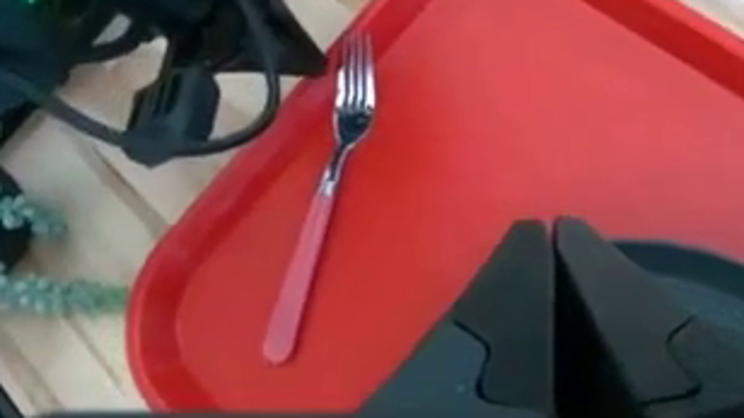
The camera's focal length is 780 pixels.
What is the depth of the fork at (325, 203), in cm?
45.5
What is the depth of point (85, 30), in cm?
32.3
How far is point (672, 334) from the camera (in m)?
0.07
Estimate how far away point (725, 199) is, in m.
0.40
